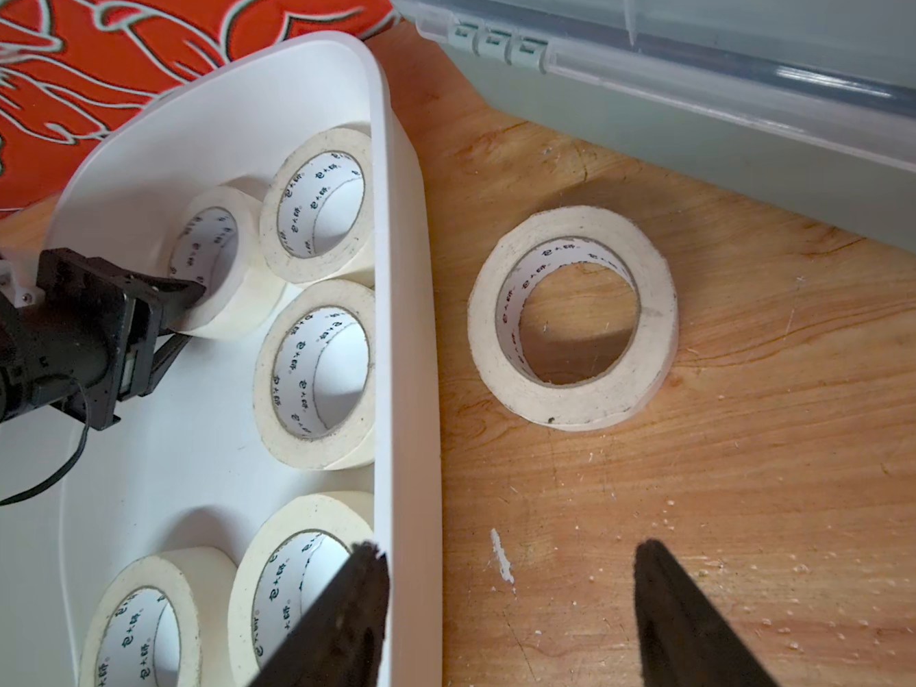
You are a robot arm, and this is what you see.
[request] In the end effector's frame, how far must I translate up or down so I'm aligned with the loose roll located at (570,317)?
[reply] You'd move 4.8 centimeters down.
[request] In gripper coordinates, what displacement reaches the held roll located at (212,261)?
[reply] Move 25.1 centimeters left, 5.5 centimeters down and 29.8 centimeters forward.
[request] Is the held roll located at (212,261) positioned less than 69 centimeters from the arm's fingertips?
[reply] yes
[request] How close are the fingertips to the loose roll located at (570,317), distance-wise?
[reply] Something like 20.3 centimeters.
